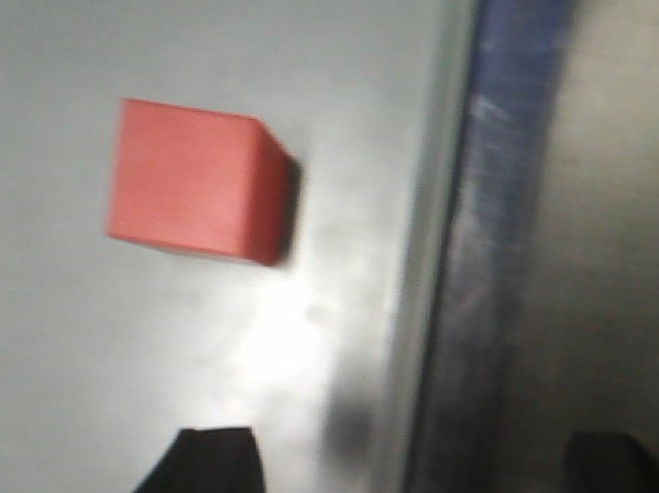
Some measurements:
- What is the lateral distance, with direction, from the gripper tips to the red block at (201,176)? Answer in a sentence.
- Laterally, the red block at (201,176) lies away from the gripper tips by 48 millimeters left.
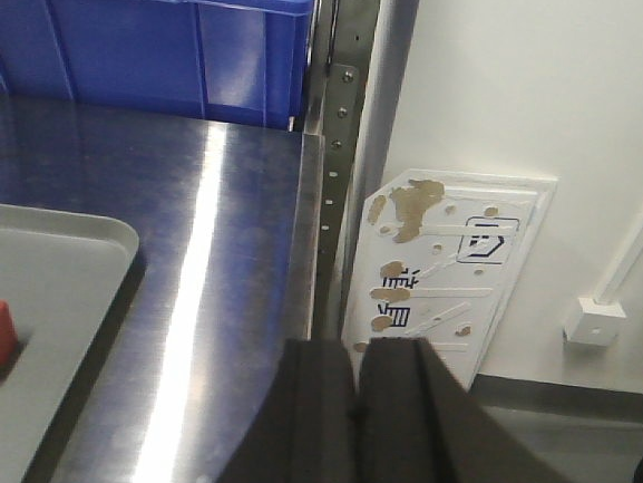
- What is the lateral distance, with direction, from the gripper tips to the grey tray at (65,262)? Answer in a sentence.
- Laterally, the grey tray at (65,262) lies away from the gripper tips by 198 millimeters left.
